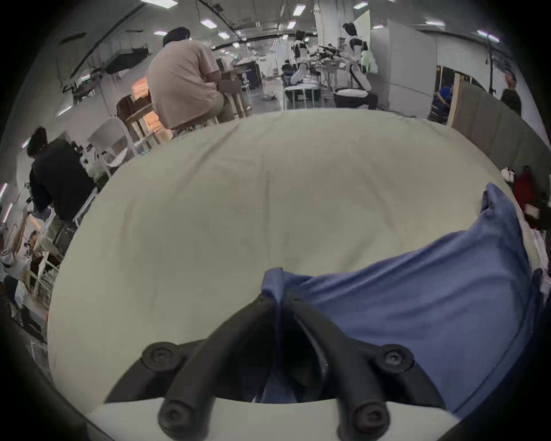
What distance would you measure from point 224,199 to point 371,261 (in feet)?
0.72

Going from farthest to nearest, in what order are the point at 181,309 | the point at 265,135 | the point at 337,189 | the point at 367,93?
1. the point at 367,93
2. the point at 265,135
3. the point at 337,189
4. the point at 181,309

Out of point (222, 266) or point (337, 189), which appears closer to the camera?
point (222, 266)

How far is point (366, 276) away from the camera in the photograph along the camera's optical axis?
0.13 meters

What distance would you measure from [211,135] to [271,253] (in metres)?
0.49

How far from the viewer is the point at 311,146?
324 mm

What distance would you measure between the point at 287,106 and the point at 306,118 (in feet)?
8.73

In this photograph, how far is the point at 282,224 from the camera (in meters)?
0.20

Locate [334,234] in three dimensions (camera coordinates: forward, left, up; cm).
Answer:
(18.2, -6.8, -1.6)

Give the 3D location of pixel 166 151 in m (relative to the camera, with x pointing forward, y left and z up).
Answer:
(0.488, 0.408, 0.260)

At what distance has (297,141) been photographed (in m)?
0.35

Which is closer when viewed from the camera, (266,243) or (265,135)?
(266,243)

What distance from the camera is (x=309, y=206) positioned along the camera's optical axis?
0.21 metres

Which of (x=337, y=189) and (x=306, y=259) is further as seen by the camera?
(x=337, y=189)

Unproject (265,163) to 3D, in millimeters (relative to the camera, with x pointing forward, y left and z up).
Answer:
(300, 19, 110)

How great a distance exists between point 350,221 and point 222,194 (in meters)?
0.20

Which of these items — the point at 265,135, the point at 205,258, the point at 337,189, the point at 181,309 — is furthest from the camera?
the point at 265,135

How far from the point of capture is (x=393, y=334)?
3.77 inches

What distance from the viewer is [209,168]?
0.32m

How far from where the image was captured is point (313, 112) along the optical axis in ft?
1.66

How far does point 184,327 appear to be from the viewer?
131 mm

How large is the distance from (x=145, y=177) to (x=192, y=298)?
435 mm

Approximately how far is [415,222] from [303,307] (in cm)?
20.5
